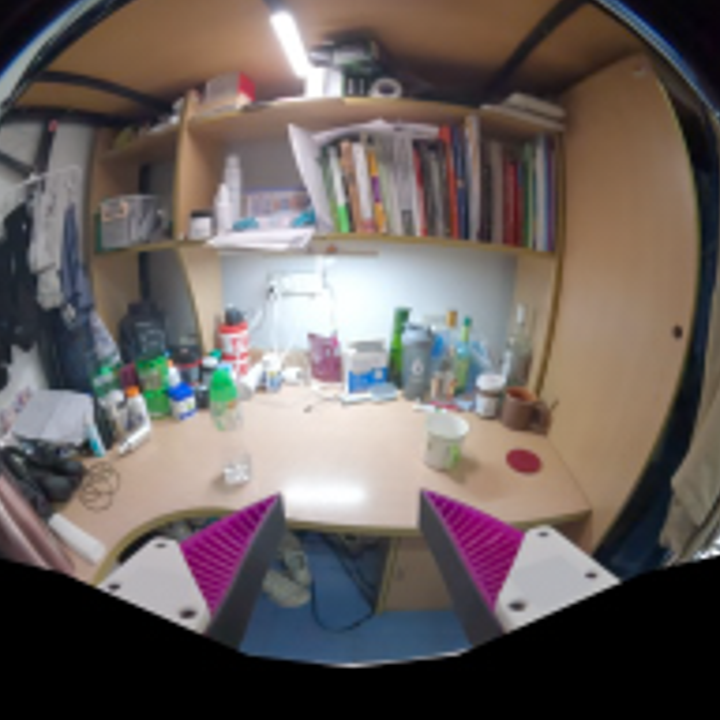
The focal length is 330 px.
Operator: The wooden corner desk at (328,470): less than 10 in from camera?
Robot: no
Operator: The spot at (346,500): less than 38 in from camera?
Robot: yes
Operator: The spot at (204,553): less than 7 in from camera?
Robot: yes
